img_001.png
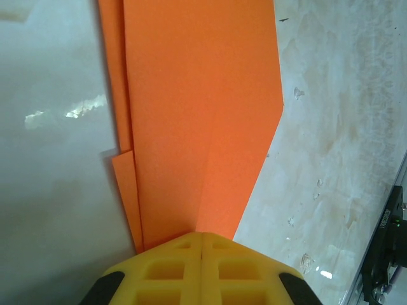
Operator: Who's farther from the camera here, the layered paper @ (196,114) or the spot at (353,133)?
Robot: the spot at (353,133)
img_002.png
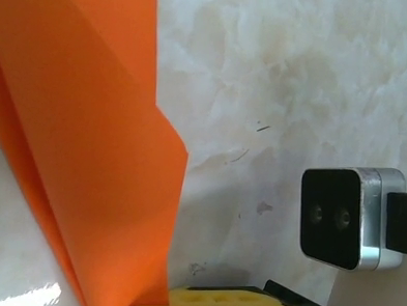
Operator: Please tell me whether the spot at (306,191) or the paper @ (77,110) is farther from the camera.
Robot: the spot at (306,191)
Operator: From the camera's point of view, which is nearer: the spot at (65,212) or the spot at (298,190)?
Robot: the spot at (65,212)
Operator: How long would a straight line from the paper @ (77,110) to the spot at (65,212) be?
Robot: approximately 3 centimetres
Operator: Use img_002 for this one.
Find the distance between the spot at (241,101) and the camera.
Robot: approximately 19 centimetres
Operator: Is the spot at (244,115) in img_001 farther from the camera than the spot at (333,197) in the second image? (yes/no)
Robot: no
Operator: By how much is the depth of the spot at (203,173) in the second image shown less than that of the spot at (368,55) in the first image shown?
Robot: 8 centimetres
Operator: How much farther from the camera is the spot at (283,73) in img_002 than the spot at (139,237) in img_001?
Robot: 13 centimetres
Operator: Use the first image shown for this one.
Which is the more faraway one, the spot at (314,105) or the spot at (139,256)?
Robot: the spot at (314,105)
